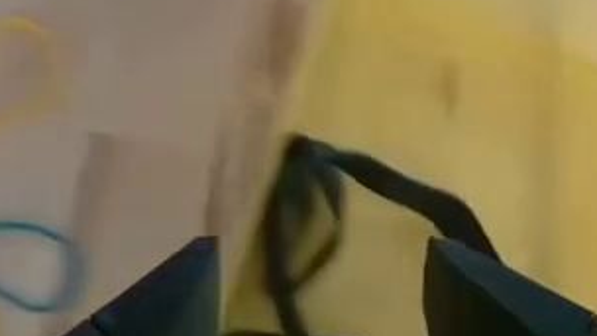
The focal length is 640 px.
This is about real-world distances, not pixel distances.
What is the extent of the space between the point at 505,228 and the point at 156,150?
5.19 inches

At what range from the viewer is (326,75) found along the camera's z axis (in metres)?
0.239

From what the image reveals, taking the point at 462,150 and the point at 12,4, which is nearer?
the point at 12,4

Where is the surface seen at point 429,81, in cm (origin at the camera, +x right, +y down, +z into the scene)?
(5.0, -3.3, 25.0)

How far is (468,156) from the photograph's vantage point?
24.6 centimetres

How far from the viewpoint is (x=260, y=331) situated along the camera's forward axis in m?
0.211

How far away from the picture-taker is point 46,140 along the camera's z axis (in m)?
0.209

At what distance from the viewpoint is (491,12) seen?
26.4 centimetres

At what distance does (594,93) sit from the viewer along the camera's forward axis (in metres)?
0.268

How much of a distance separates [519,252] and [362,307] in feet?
0.216

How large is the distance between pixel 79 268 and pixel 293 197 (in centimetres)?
7.5

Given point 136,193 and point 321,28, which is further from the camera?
point 321,28

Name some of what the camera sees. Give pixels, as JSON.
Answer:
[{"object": "black band", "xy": [293, 307]}]

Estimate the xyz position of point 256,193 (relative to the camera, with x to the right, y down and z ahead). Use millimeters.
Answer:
(-15, 9, 222)

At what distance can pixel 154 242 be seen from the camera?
210mm

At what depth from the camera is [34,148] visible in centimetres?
20.7

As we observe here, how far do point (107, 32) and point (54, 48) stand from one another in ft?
0.062

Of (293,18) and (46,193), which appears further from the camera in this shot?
(293,18)
